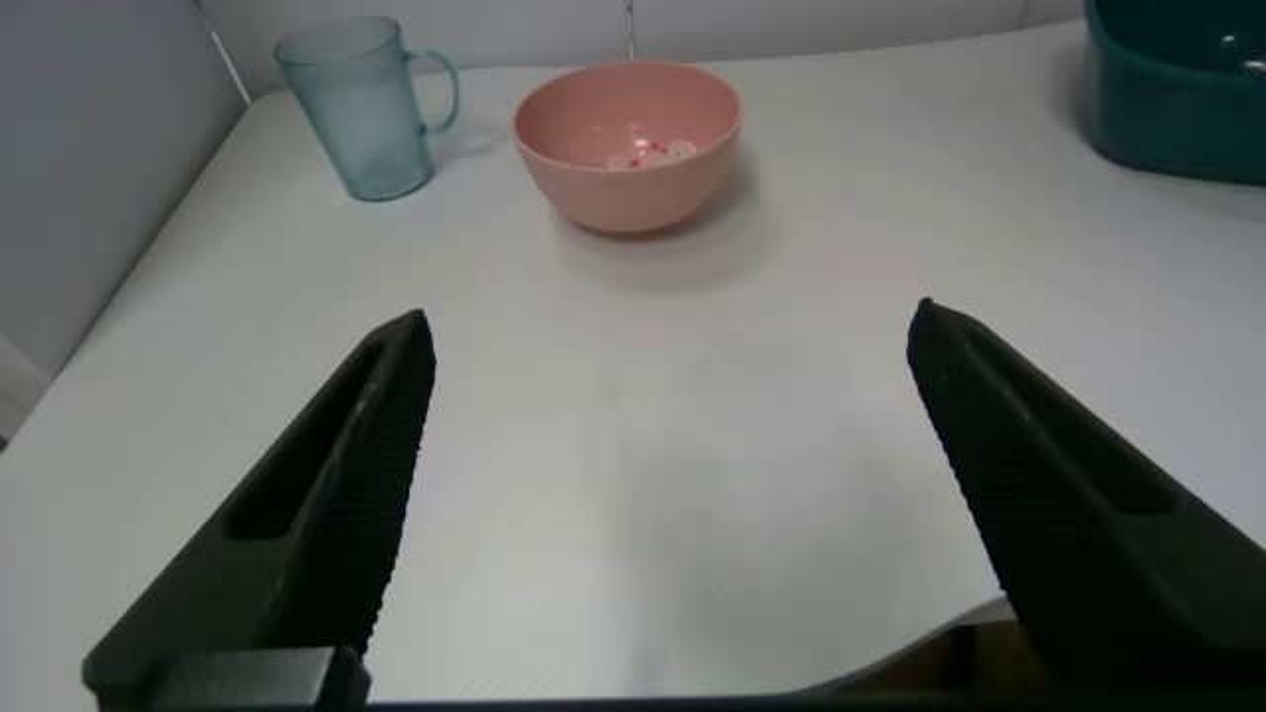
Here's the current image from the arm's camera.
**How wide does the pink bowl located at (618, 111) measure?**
0.138 metres

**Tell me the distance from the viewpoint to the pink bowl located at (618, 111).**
0.468 metres

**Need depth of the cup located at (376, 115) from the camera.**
0.436 metres

